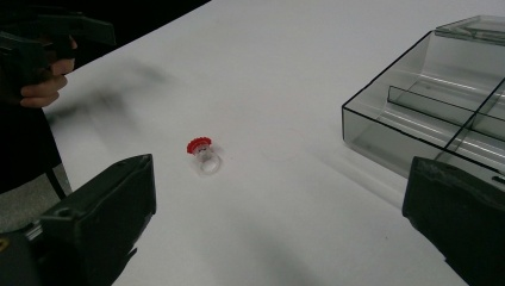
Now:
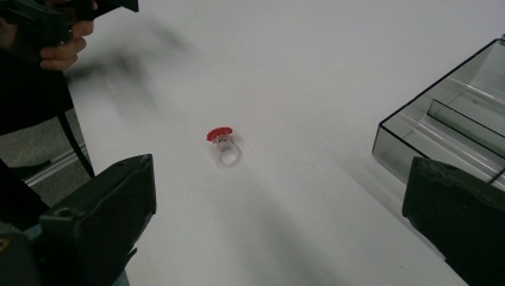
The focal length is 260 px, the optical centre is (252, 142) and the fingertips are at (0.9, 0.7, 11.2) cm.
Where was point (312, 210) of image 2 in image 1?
[294, 202]
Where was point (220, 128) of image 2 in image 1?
[199, 138]
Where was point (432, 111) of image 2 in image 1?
[394, 98]
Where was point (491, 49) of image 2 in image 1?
[429, 38]
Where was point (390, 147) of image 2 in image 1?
[359, 129]
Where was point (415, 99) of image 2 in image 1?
[371, 82]
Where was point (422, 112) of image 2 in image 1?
[383, 99]
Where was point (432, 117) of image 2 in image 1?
[395, 104]
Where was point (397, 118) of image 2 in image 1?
[360, 101]
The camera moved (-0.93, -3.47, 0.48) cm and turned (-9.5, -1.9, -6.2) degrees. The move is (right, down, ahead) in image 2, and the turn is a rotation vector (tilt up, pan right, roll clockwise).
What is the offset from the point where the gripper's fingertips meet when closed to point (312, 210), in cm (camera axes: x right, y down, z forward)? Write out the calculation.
Match in image 1: (294, 202)
Lens distortion: small
Without the rotation = (294, 202) rotated by (9.5, 1.9, 6.2) degrees = (297, 163)
Shift in y = 163 − 210 = -47 px
Pixels from centre = 163 − 142 = 21 px
Depth = (focal length × move down − pixels from centre × move ahead) / shift = (260 × (-3.47) − 21 × 0.48) / (-47) = (-902.2 − 10.08) / (-47) = -912.28 / (-47) = 19.4 cm
Right of the camera = (x − centre x) × depth / focal length = (312 − 252) × 19.4 / 260 = 4.5 cm
Down from the camera = (y − centre y) × depth / focal length = (210 − 142) × 19.4 / 260 = 5.1 cm
From the fingertips = (right, down, depth) − fingertips = (4.5, 5.1, 19.4) − (0.9, 0.7, 11.2) = (3.6, 4.4, 8.2) cm
Between the fingers? no
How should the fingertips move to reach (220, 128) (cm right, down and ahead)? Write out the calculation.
Match in image 1: (199, 138)
Lens distortion: small
Without the rotation = (199, 138) rotated by (9.5, 1.9, 6.2) degrees = (210, 89)
Shift in y = 89 − 128 = -39 px
Pixels from centre = 89 − 142 = -53 px
Depth = (focal length × move down − pixels from centre × move ahead) / shift = (260 × (-3.47) − (-53) × 0.48) / (-39) = (-902.2 − (-25.44)) / (-39) = -876.76 / (-39) = 22.5 cm
Right of the camera = (x − centre x) × depth / focal length = (220 − 252) × 22.5 / 260 = -2.8 cm
Down from the camera = (y − centre y) × depth / focal length = (128 − 142) × 22.5 / 260 = -1.2 cm
From the fingertips = (right, down, depth) − fingertips = (-2.8, -1.2, 22.5) − (0.9, 0.7, 11.2) = (-3.7, -1.9, 11.3) cm
Between the fingers? no
